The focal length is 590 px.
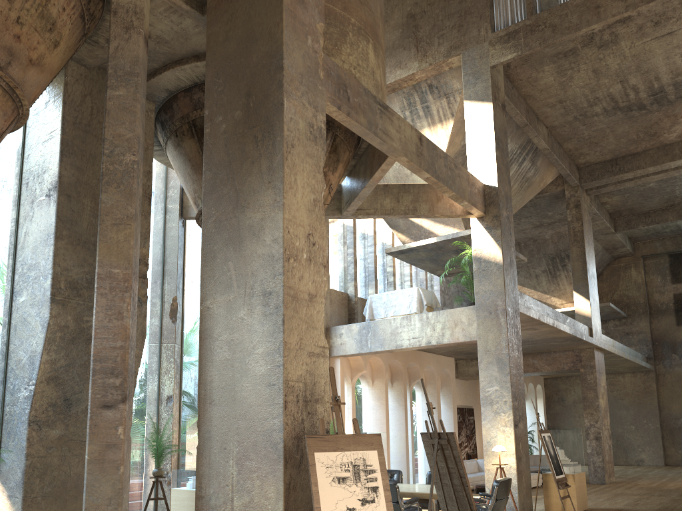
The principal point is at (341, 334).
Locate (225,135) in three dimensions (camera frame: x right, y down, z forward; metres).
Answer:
(-1.13, -1.95, 5.74)

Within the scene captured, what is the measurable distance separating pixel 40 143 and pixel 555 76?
10.8 metres

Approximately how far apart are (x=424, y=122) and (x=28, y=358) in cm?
1017

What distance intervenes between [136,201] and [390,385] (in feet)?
37.6

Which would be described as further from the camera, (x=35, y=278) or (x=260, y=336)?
(x=35, y=278)

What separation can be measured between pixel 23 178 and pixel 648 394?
78.4 feet

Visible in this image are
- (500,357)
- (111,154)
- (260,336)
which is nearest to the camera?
(260,336)

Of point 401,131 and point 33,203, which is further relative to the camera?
point 401,131

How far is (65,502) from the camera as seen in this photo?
717 cm

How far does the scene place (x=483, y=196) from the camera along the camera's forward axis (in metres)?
11.4

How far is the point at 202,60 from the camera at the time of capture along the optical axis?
7.61 meters

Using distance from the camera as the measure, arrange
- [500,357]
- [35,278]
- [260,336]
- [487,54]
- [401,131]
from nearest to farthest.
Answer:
[260,336] < [35,278] < [401,131] < [500,357] < [487,54]

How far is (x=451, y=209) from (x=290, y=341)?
7.32 m

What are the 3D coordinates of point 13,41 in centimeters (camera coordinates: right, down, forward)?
(-304, -273, 544)

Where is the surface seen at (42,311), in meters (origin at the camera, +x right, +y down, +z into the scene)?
(-3.58, -0.27, 7.03)

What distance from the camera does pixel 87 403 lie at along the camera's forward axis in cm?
748

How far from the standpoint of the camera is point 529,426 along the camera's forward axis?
24.7 m

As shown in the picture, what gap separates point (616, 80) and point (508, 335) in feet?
23.1

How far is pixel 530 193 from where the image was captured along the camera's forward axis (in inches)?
687

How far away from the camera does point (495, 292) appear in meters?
11.1

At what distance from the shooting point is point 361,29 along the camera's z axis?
27.8 ft

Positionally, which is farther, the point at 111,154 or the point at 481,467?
the point at 481,467

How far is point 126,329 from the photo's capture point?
17.6ft
